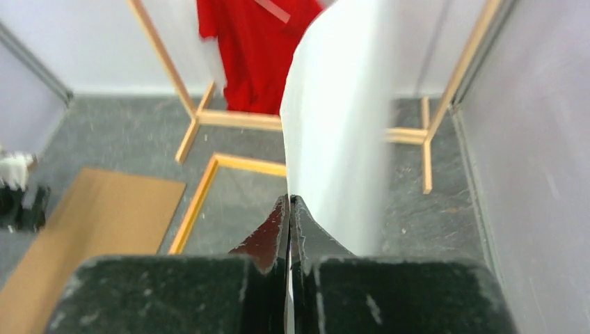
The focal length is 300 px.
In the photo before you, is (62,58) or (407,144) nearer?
(407,144)

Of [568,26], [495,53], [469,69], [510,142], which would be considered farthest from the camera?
[469,69]

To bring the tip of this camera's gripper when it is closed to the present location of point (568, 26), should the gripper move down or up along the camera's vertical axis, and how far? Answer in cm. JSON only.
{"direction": "up", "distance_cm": 22.0}

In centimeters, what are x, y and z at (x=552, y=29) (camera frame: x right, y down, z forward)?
(40.0, -21.4, 46.2)

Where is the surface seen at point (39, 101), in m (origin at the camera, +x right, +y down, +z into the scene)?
(-0.757, -0.199, 0.888)

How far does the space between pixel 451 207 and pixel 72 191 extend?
89.3 cm

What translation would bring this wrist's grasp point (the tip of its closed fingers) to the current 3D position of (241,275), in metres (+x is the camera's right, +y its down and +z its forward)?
(-0.004, -0.004, -0.115)

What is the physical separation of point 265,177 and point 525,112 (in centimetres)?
52.1

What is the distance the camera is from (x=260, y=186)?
70.3 cm

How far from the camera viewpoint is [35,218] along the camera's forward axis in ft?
2.039

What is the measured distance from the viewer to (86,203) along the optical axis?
72.3 cm

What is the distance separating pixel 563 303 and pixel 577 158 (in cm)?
20.5

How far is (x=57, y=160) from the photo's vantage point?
0.802 m

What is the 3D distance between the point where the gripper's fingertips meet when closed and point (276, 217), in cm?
4.0

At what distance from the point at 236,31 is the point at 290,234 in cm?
63.5

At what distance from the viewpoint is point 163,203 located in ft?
2.307

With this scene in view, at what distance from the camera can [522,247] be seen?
1.677 ft

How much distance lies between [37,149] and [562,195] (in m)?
1.176

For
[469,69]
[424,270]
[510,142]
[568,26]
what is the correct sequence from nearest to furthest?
[424,270] < [568,26] < [510,142] < [469,69]

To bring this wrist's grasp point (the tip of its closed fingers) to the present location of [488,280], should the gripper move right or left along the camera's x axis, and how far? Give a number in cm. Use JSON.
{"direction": "right", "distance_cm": 2.3}

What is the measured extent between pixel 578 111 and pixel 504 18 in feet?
0.892

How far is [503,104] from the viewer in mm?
585

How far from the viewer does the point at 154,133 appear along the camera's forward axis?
81.8 centimetres

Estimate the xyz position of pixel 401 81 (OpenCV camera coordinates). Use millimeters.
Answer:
(284, -228, 792)

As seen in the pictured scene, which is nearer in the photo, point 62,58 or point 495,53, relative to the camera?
point 495,53

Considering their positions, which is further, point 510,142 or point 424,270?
point 510,142

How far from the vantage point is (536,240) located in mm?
480
